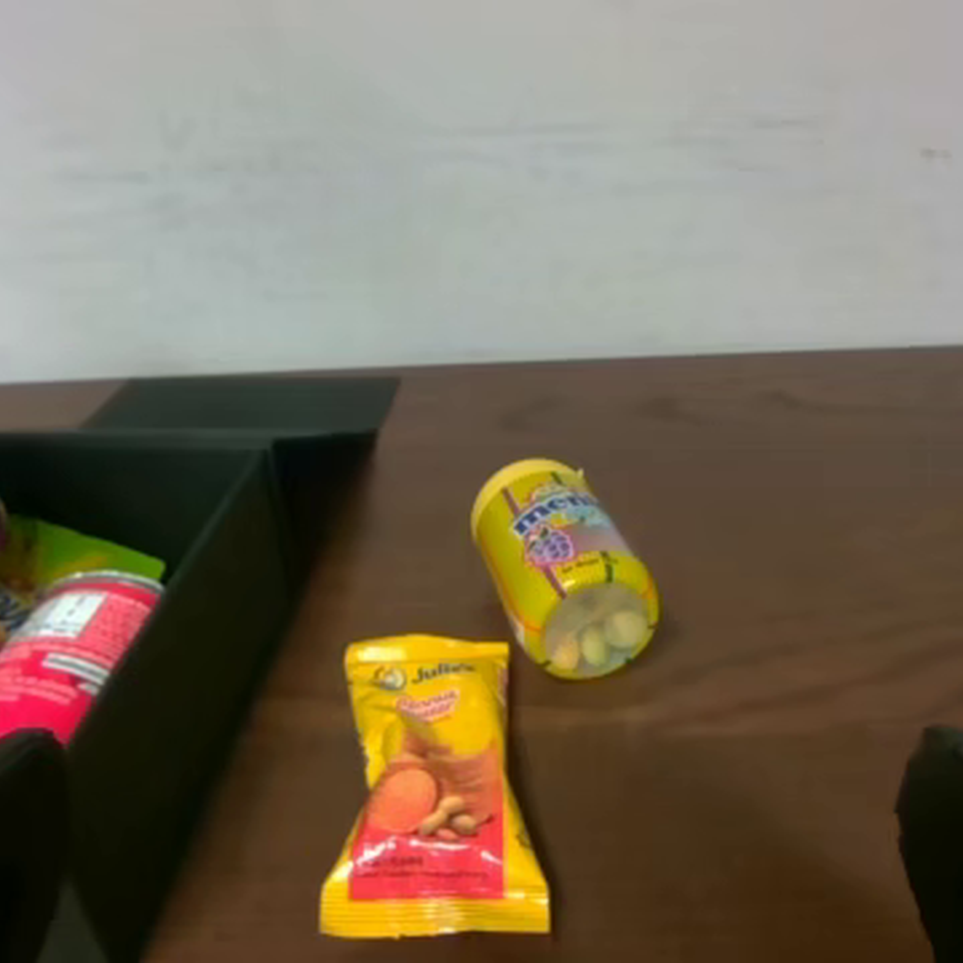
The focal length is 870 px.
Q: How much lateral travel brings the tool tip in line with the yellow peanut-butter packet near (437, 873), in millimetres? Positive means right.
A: -11
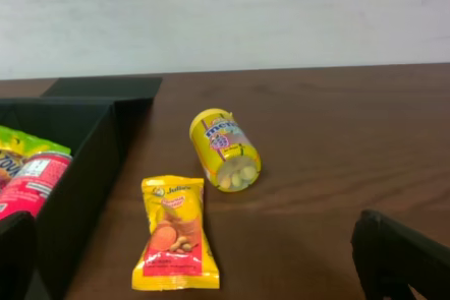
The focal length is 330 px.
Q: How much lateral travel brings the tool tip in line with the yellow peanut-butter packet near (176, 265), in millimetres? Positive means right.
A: -11
